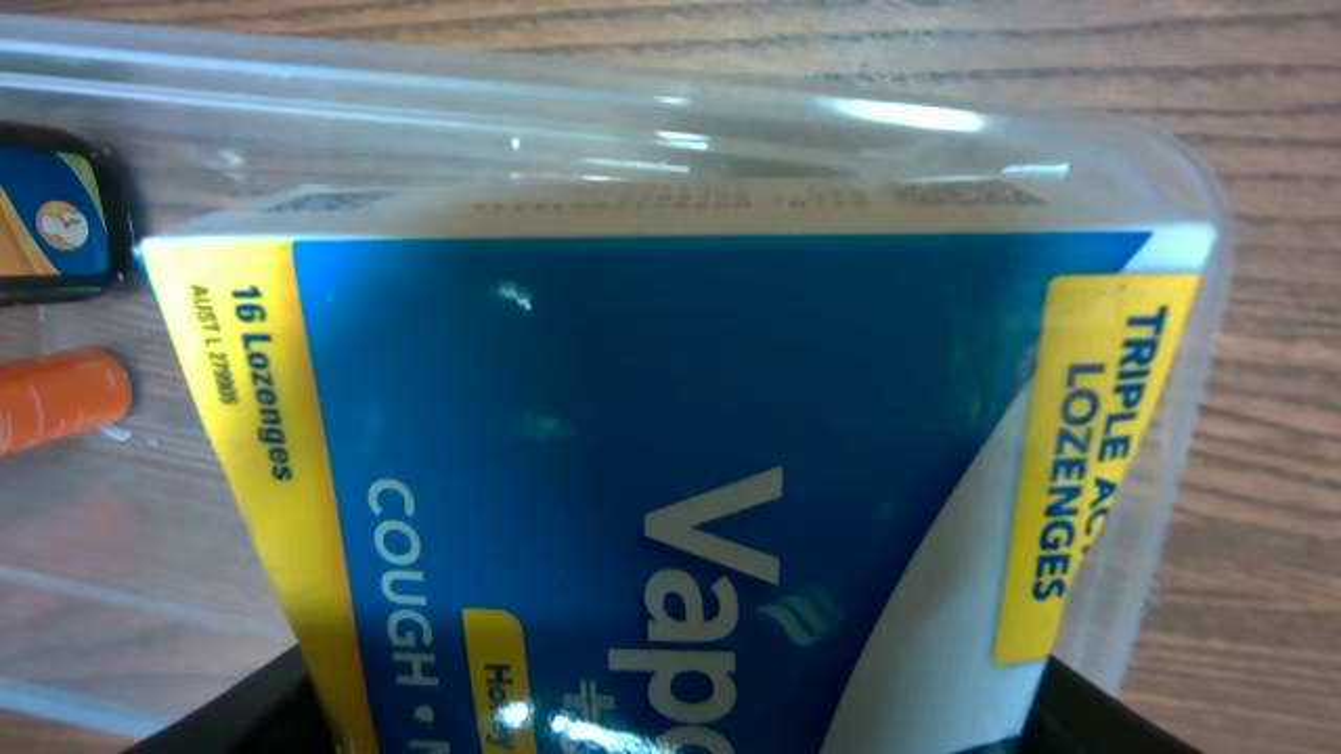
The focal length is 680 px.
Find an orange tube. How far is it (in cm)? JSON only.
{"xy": [63, 388], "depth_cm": 21.3}
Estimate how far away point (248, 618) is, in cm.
24.8
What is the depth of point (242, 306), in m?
0.053
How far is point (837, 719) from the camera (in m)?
0.063
